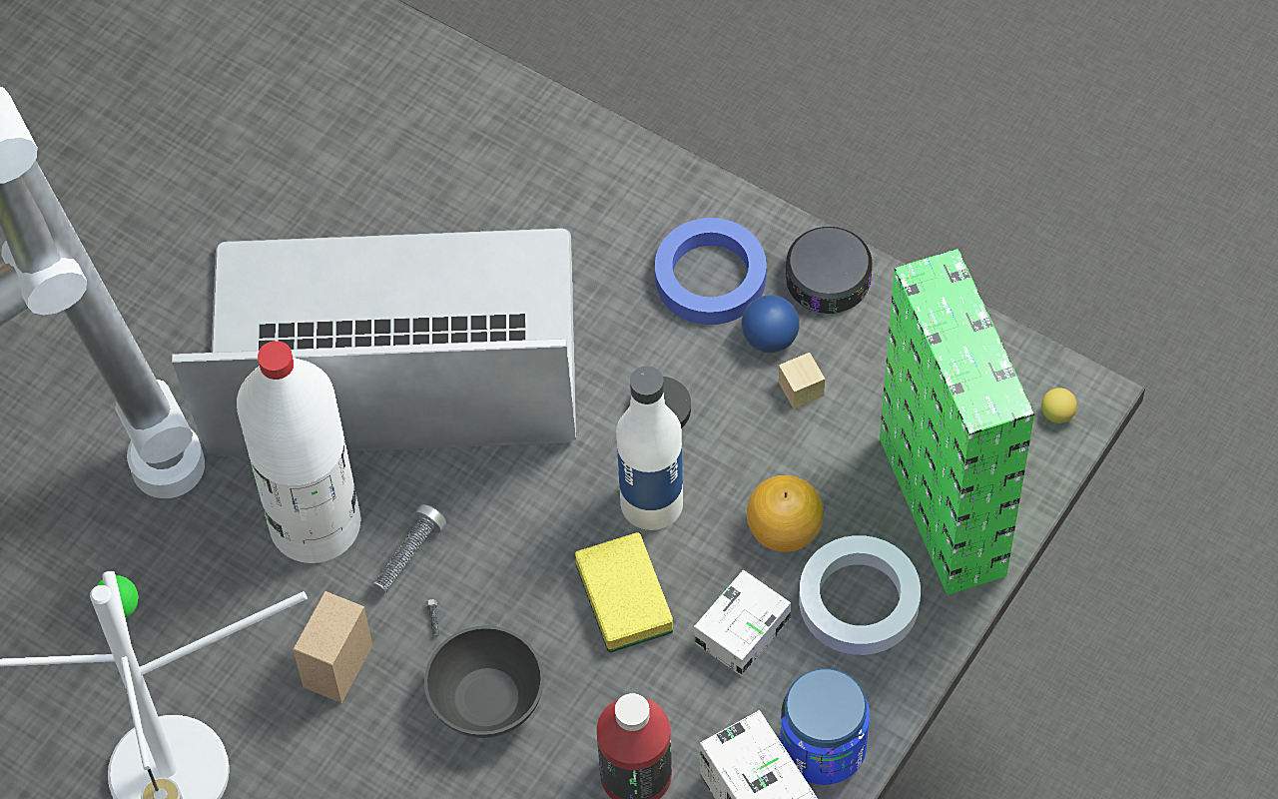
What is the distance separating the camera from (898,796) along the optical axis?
3545mm

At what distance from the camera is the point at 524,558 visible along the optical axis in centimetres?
298.7

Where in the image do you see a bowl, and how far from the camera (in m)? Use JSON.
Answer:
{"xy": [483, 681], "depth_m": 2.919}

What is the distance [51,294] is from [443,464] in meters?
0.512

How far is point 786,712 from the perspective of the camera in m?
2.800

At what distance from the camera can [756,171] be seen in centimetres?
397.4

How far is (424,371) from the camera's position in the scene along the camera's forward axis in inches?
113.31

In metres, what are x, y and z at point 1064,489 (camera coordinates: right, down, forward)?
(0.407, 0.086, 3.010)

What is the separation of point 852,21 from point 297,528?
1438mm

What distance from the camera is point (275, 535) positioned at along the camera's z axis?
2974 millimetres

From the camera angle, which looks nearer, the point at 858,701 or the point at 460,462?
the point at 858,701

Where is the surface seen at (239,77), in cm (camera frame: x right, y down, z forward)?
(-41.6, -33.5, 327.7)

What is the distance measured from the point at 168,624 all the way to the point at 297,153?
543mm

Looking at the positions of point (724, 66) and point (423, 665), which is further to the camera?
point (724, 66)

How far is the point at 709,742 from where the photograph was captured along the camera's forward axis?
9.202 feet

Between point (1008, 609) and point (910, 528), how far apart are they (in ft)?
2.289

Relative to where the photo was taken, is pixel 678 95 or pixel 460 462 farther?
pixel 678 95

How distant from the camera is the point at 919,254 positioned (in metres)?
3.906
